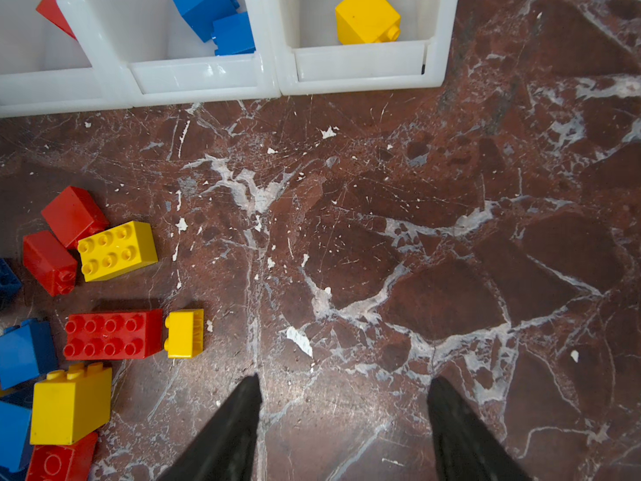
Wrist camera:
Looking from the camera, where would a wedge on the small yellow brick seen at column 184, row 322 stop it from drifting sideways into the blue brick seen at column 25, row 353, left or right?

Left.

To bring the blue brick seen at column 25, row 353 within the gripper's grasp, should the gripper travel toward the camera image's right side?

No.

With the picture turned half a revolution, where would the gripper lie relative to the small yellow lego seen at column 115, row 252, right or left?

Left.

